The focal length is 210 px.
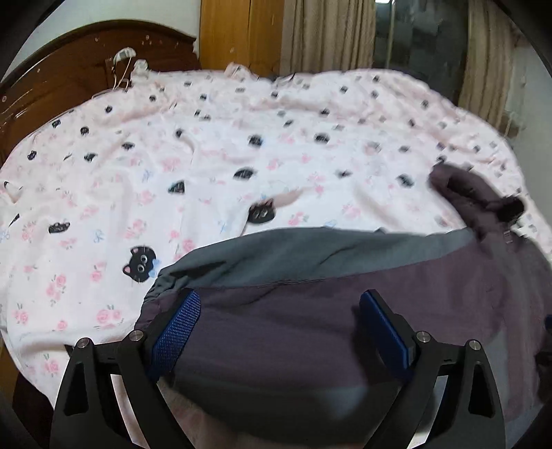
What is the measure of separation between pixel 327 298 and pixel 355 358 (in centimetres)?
4.0

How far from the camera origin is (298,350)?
9.7cm

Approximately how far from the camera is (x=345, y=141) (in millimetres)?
393

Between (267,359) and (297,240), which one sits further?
(297,240)

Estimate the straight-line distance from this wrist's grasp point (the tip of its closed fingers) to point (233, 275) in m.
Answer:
0.029

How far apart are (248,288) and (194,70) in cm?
144.4

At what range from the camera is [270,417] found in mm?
70

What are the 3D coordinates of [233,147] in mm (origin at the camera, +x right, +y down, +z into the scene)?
(-68, -133, 304)

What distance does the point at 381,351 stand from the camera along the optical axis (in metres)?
0.077

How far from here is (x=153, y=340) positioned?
2.52 inches

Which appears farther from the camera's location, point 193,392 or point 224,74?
point 224,74

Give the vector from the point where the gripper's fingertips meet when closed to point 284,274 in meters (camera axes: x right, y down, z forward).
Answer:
(0.005, -0.011, -0.006)

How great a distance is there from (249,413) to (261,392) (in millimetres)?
13

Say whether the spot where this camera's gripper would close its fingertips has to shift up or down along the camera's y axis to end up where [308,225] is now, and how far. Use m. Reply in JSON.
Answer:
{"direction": "up", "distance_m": 0.043}

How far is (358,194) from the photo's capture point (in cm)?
22.6

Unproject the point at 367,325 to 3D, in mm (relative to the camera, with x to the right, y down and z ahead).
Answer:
(46, 47, 96)

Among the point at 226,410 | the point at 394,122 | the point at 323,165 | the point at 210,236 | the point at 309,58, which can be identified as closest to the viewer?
the point at 226,410

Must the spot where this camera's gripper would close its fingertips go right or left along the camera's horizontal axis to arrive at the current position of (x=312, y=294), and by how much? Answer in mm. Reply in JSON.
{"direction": "right", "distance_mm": 21}

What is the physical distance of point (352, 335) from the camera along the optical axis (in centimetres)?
10.0

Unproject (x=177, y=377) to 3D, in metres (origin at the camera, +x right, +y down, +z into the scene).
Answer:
(-0.049, 0.070, 0.079)

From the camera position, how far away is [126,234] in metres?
0.158

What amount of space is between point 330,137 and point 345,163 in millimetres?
140

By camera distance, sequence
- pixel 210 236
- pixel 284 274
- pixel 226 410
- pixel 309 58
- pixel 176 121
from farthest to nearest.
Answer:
pixel 309 58, pixel 176 121, pixel 210 236, pixel 284 274, pixel 226 410

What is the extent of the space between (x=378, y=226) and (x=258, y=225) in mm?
117

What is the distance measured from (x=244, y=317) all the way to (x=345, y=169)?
24.3 cm

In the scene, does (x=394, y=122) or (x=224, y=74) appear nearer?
(x=394, y=122)

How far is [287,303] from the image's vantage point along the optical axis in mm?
117
